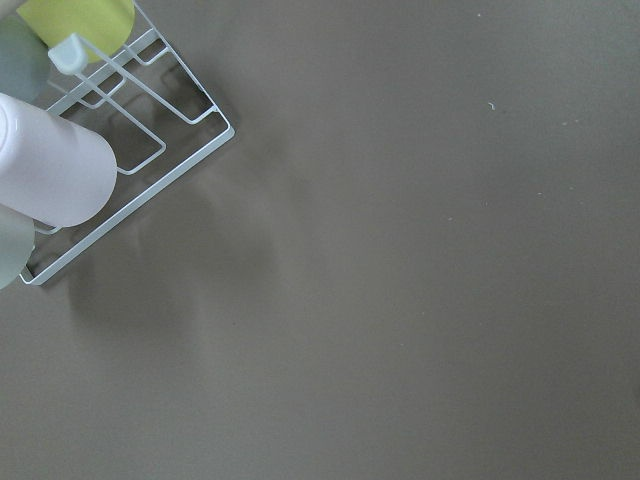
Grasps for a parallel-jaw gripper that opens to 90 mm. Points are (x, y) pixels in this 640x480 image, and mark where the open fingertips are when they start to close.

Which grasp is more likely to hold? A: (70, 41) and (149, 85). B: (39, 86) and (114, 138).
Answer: A

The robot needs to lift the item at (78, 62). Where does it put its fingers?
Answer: [[63, 103], [123, 40]]

